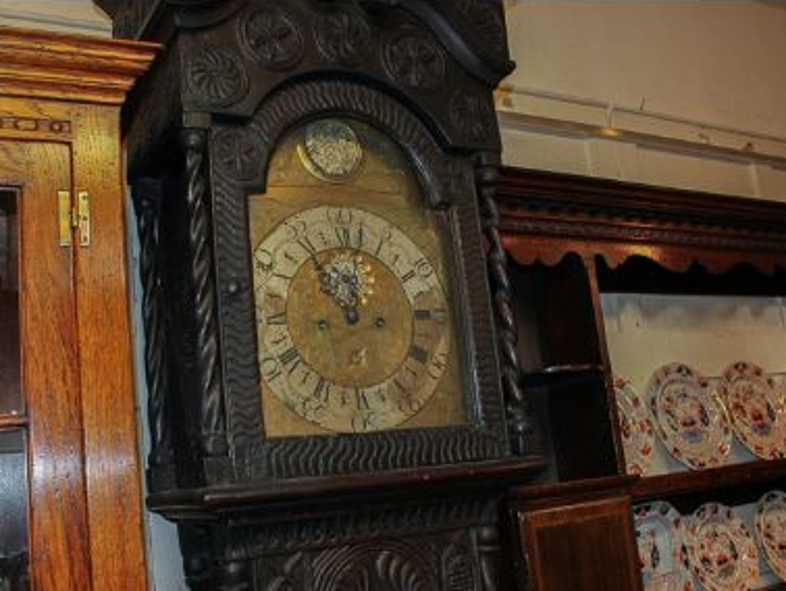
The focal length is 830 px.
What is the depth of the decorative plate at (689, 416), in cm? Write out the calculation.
Edge pixels: (669, 363), (709, 467)
True size ≈ 25.8 cm
Size in the image = √((709 - 669)² + (467 - 363)²) = 111 px
Distance from the camera = focal length · true size / size in the image = 830 · 25.8 / 111 = 192.9 cm
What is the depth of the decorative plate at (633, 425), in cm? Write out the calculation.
Edge pixels: (626, 380), (641, 476)
True size ≈ 21.4 cm
Size in the image = √((641 - 626)² + (476 - 380)²) = 97 px
Distance from the camera = focal length · true size / size in the image = 830 · 21.4 / 97 = 183.1 cm
